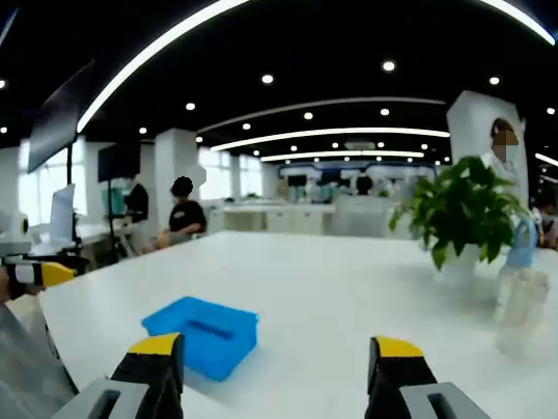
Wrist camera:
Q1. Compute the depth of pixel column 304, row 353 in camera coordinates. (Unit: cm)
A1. 27.8

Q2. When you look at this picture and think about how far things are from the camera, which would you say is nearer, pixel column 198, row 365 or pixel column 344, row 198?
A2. pixel column 198, row 365

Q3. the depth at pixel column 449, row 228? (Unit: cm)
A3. 39.2

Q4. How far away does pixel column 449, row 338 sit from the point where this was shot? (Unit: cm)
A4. 24.2

